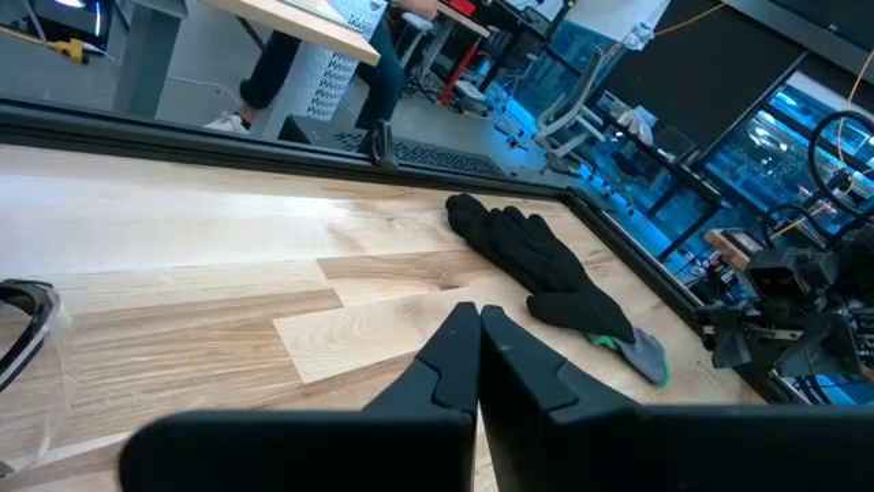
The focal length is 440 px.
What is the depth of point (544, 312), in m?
0.417
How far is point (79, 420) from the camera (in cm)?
16.6
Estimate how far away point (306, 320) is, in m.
0.264
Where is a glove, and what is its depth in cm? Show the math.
Position in the image: (514, 239)
Opposite edges: (474, 198), (601, 334)
Span in the image = √((601 − 474)² + (334 − 198)²) = 186 px
Actual span ≈ 20.0 cm
Distance = focal length × actual span / span in the image = 440 × 20.0 / 186 = 47.3 cm
